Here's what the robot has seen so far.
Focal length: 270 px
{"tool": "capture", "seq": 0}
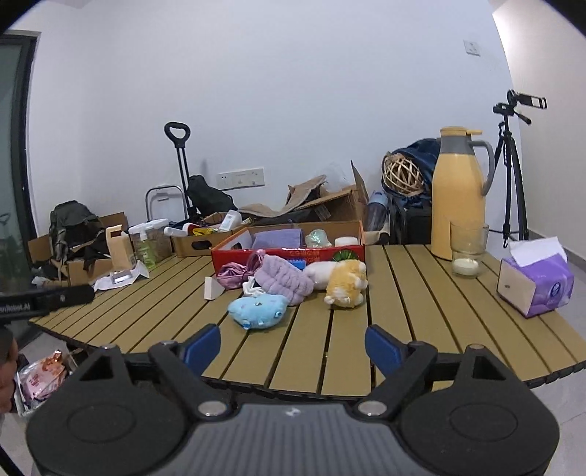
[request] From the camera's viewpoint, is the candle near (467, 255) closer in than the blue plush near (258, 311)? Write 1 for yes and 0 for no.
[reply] 0
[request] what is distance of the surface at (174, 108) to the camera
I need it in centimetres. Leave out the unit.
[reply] 121.6
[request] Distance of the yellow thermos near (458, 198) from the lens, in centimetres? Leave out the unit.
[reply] 49.7
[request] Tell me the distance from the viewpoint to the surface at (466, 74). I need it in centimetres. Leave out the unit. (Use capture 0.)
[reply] 88.1
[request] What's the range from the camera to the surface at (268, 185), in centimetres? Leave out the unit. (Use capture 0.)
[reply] 128.3
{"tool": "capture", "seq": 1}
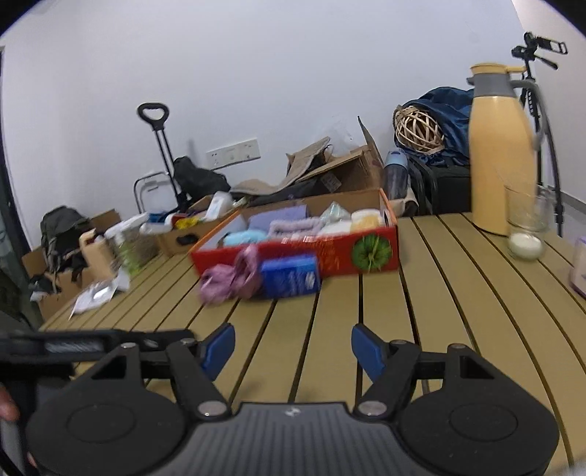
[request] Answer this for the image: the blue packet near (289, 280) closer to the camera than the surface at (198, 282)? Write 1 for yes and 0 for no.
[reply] 1
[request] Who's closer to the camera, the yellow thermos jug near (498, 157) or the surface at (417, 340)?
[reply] surface at (417, 340)
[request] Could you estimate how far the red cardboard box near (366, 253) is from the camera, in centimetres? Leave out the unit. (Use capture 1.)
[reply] 35.5
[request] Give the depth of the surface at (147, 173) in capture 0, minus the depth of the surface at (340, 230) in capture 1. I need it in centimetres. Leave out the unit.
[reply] 94.8
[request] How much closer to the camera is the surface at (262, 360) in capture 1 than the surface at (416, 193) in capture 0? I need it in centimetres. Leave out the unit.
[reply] 71.6
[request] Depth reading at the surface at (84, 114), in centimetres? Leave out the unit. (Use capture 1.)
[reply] 109.0
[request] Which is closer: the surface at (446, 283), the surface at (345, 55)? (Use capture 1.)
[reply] surface at (446, 283)
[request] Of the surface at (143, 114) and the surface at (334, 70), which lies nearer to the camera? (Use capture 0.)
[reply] surface at (334, 70)
